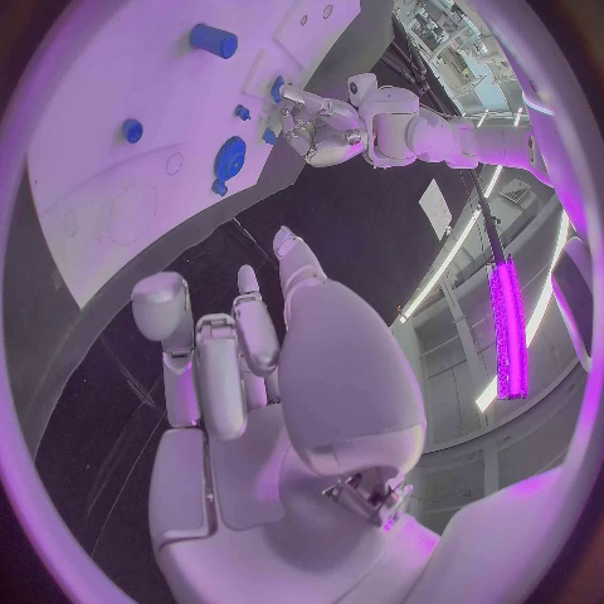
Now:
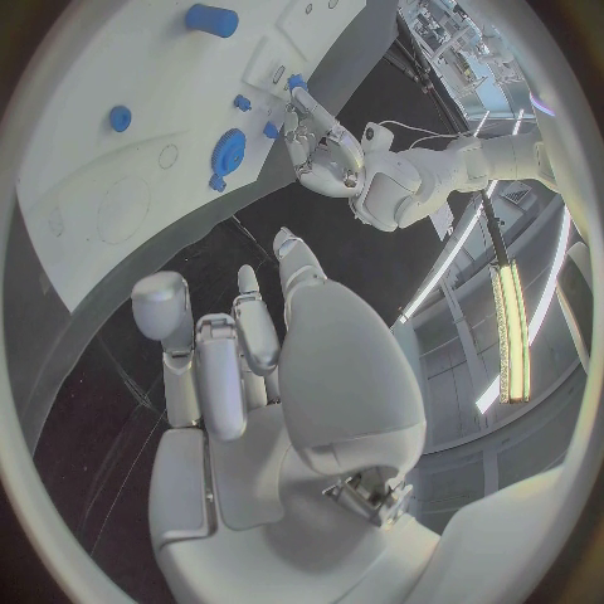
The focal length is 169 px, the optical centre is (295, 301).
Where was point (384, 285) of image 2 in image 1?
[383, 284]
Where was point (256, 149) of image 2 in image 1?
[255, 154]
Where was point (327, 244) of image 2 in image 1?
[327, 245]
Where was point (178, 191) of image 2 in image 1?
[182, 196]
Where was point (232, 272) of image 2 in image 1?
[232, 272]
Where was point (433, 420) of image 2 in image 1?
[434, 420]
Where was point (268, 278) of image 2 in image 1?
[268, 278]
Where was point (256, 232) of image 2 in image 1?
[256, 233]
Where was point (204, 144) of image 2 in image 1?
[207, 151]
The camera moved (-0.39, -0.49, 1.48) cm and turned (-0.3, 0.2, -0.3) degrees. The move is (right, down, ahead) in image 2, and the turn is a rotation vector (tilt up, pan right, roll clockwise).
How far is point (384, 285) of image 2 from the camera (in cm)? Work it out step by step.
Same point in image 1: (383, 284)
Lens distortion: too large to triangulate
Depth by eye ≈ 105.8 cm
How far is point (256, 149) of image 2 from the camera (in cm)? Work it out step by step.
Same point in image 1: (255, 154)
Lens distortion: too large to triangulate
Depth by eye ≈ 27.1 cm
